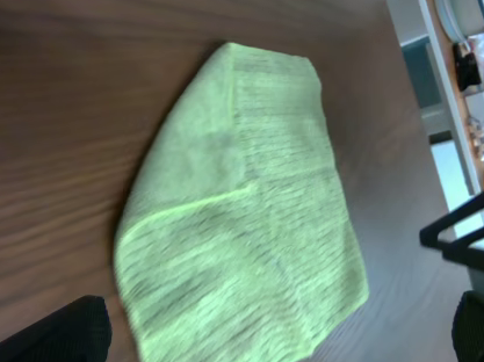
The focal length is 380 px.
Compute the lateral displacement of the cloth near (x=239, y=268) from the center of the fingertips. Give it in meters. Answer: Left: 0.029 meters
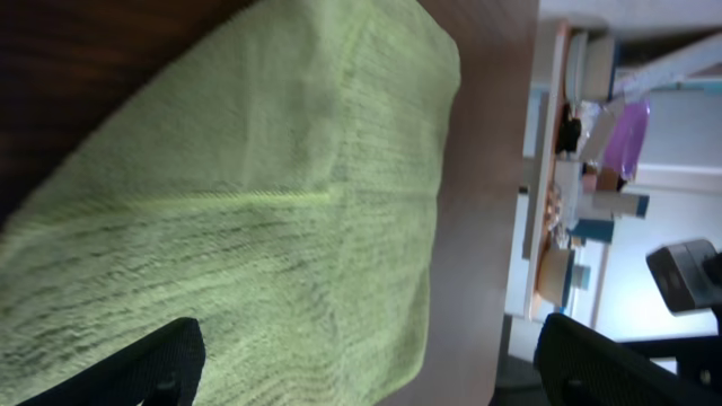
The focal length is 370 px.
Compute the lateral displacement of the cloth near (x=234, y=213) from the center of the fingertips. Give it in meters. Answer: Left: 0.055 meters
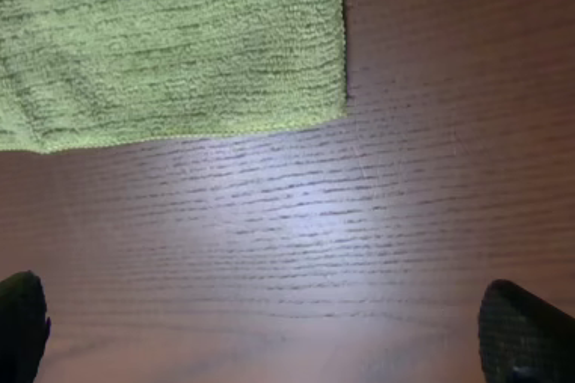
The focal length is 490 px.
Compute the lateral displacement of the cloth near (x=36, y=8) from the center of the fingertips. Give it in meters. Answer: Left: 0.093 meters
